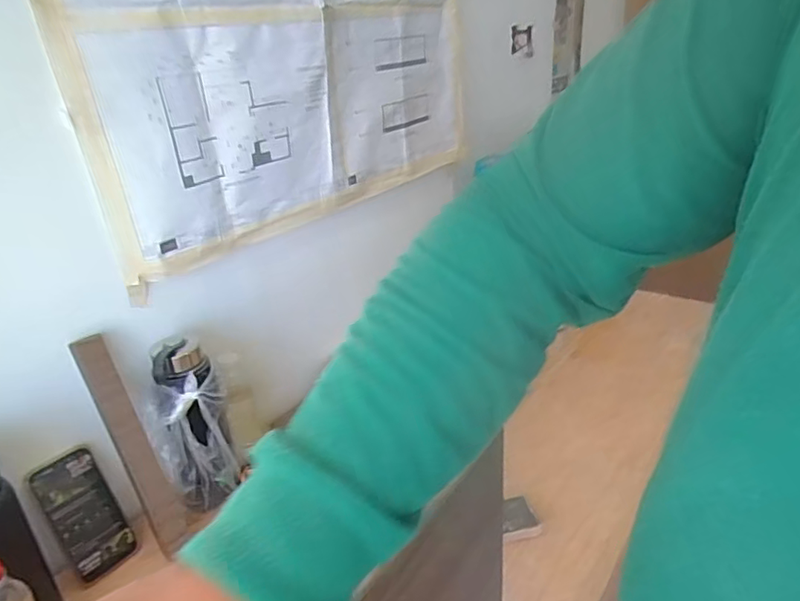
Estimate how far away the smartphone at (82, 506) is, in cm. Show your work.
Opposite edges: (56, 458), (114, 568)
Actual size across the line of sight ≈ 16.7 cm
Size in pixels = √((114 - 56)² + (568 - 458)²) = 124 px
Focal length ≈ 560 px
Distance from the camera = focal length × actual size / size in pixels = 560 × 16.7 / 124 = 75.4 cm
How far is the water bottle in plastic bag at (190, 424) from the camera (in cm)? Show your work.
Opposite edges: (170, 337), (211, 509)
Actual size across the line of sight ≈ 25.7 cm
Size in pixels = √((211 - 170)² + (509 - 337)²) = 177 px
Distance from the camera = focal length × actual size / size in pixels = 560 × 25.7 / 177 = 81.3 cm
